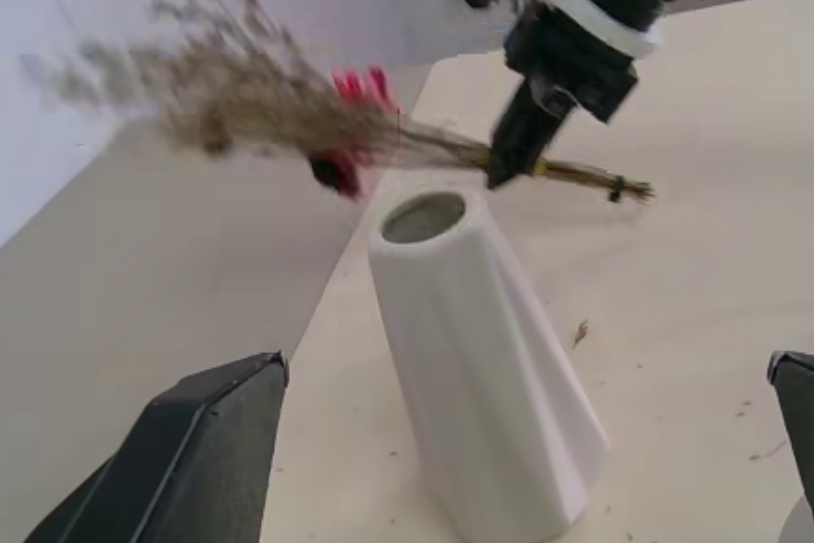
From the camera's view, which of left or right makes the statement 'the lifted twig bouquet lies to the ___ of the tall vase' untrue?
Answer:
right
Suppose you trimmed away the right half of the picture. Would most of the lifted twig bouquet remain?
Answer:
yes
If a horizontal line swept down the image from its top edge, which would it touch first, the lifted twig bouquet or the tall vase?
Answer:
the lifted twig bouquet
